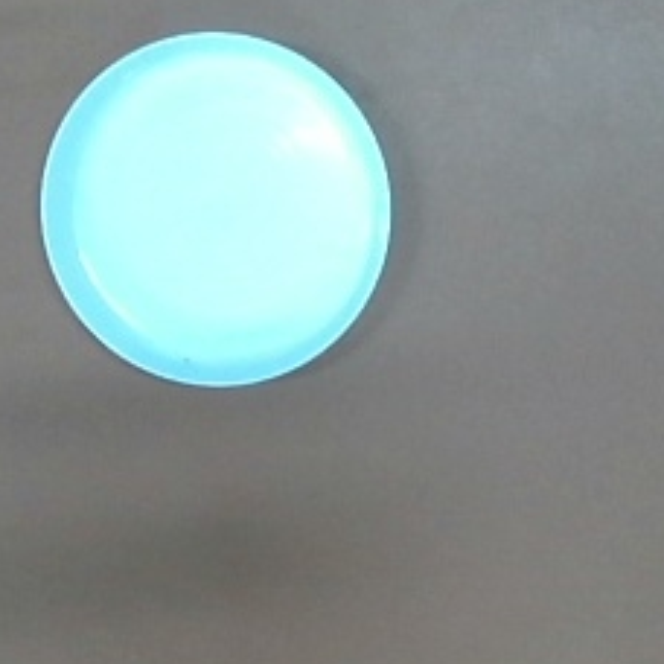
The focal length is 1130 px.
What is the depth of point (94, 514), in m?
0.642
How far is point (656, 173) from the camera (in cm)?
60.0
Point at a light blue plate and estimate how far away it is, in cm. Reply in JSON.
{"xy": [214, 176], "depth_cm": 60.6}
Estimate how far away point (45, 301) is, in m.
0.623
